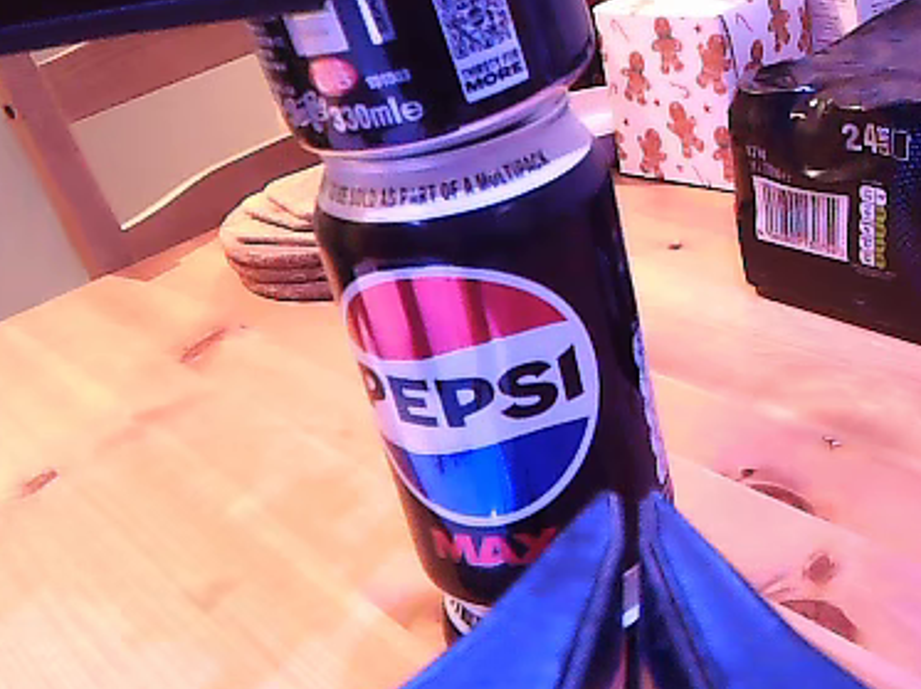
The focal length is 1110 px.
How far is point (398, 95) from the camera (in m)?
0.20
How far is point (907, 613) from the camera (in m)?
0.39
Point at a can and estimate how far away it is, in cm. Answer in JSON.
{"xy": [477, 263], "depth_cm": 21.6}
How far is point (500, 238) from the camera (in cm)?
21.5
